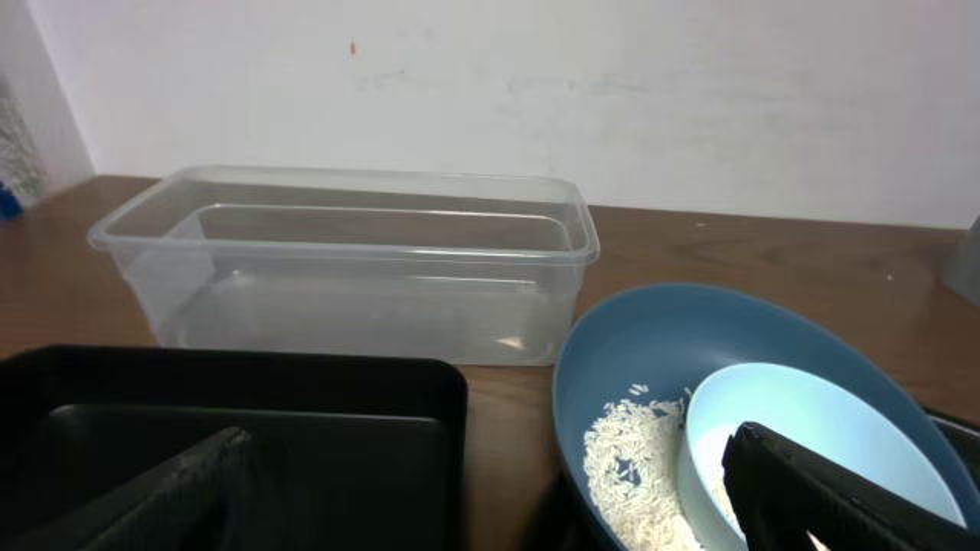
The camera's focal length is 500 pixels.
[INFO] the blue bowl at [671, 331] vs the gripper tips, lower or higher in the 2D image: higher
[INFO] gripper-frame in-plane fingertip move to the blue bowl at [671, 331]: right: 0.12 metres, then down: 0.10 metres
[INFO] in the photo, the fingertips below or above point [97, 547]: above
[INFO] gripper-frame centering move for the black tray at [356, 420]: left: 0.09 metres, then down: 0.15 metres
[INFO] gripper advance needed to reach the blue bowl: 0.20 metres
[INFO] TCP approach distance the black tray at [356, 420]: 0.17 metres
